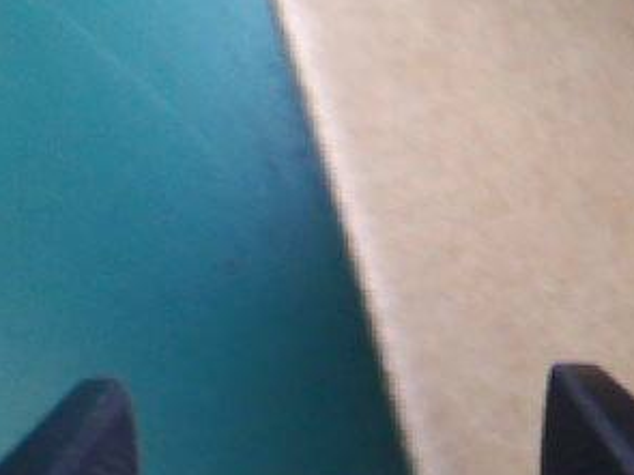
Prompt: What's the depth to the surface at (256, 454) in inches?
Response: 10.2

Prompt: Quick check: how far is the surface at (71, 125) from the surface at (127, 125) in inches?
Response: 0.5

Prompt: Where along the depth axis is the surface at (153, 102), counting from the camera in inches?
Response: 9.9

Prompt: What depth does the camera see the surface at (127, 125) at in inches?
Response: 10.0

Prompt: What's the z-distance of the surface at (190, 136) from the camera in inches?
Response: 9.9

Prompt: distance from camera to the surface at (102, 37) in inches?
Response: 9.9

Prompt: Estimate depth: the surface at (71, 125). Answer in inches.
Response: 10.0

